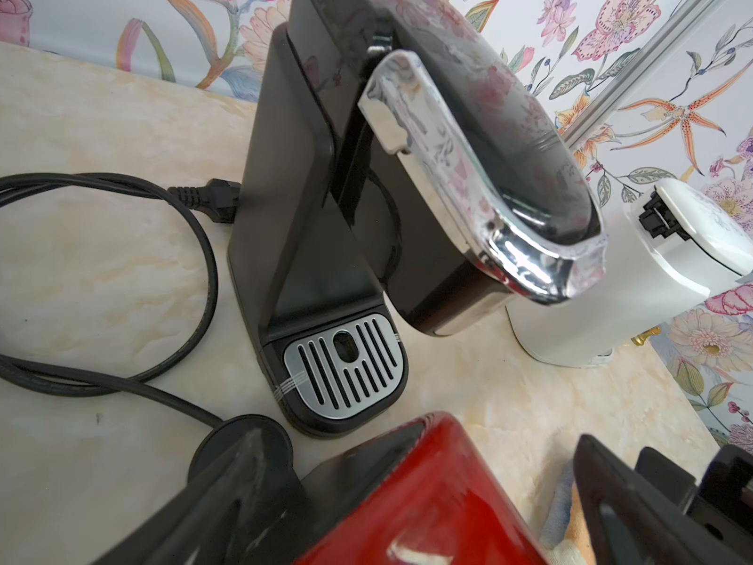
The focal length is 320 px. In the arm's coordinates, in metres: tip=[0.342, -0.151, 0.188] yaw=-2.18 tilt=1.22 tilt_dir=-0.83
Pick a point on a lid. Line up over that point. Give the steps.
Lid: pixel (703, 218)
Spot straight below the gripper: (287, 509)
Offset right in the picture ≈ 0.275 m
Offset up in the picture ≈ 0.203 m
Picture right, in the arm's axes = (cos(yaw), sin(yaw)) = (cos(-2.18), sin(-2.18)) = (-0.572, -0.820)
Picture up, in the arm's axes = (-sin(yaw), cos(yaw)) = (0.820, -0.572)
Move = offset right * picture right + offset up * picture up = 0.275 * (-0.572, -0.820) + 0.203 * (0.820, -0.572) = (0.009, -0.342) m
Goal = tip + move = (0.342, -0.151) + (0.009, -0.342) = (0.351, -0.493) m
Distance to move = sqrt(0.009^2 + (-0.342)^2) = 0.342 m
Lined up before the move (within 0.02 m)? 0.342 >= 0.02, so no
